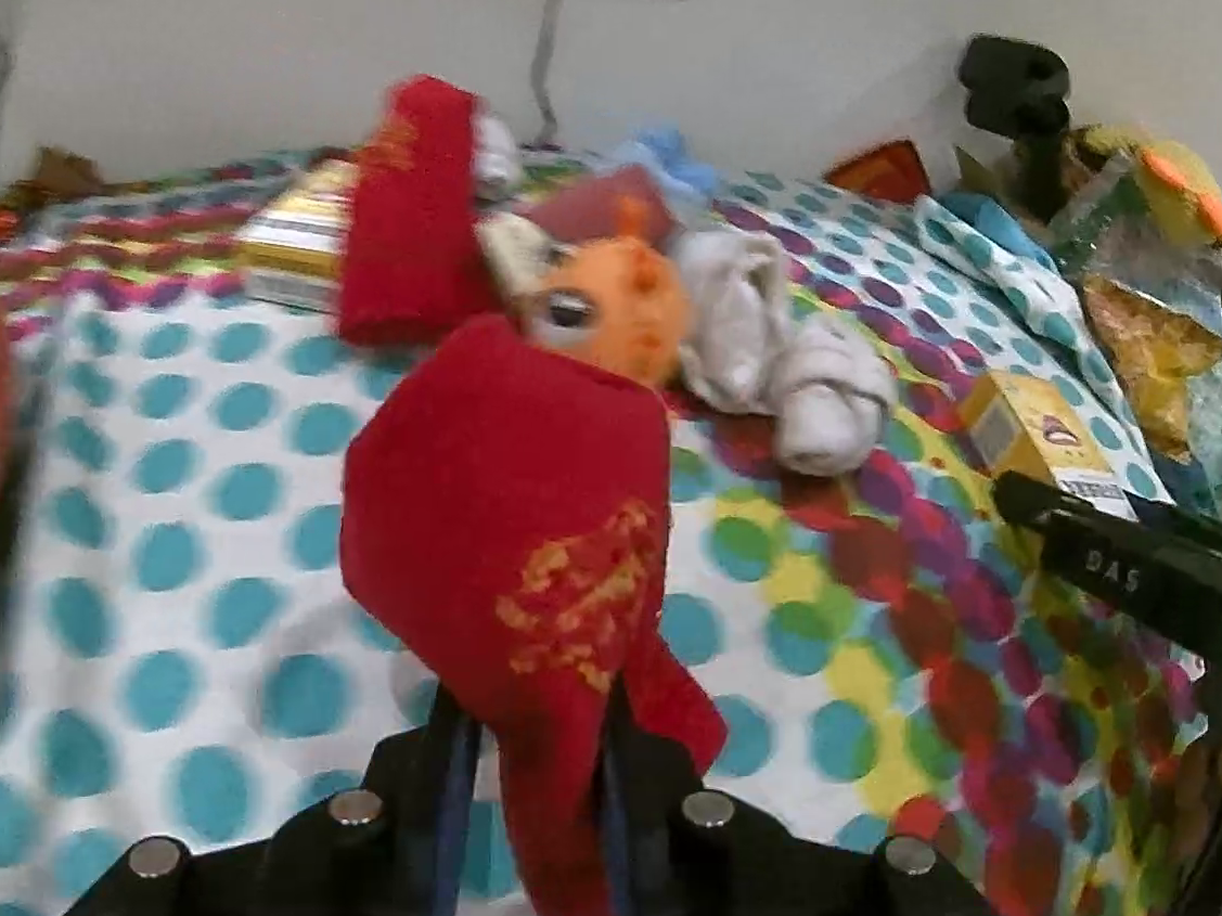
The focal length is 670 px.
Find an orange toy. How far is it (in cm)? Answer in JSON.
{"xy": [615, 308], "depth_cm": 16.7}
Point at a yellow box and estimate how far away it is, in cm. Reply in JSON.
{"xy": [1025, 425], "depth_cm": 21.3}
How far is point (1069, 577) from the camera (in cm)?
15.3
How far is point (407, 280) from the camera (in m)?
0.219
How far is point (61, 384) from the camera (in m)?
0.202
